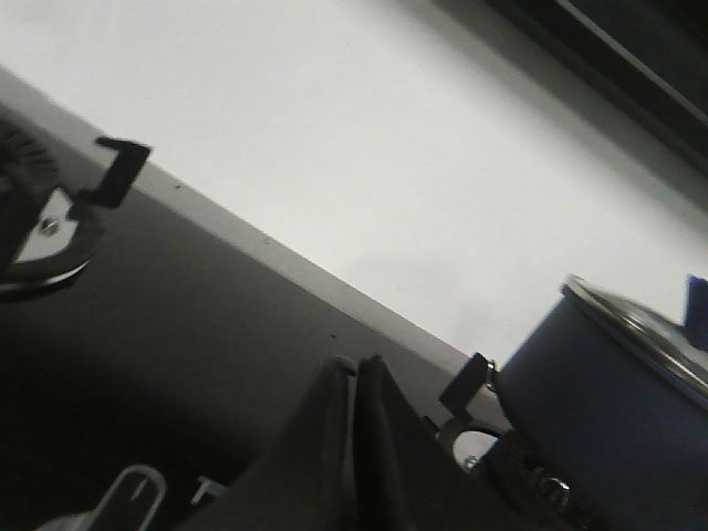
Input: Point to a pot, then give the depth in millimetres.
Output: (603, 409), 295 mm
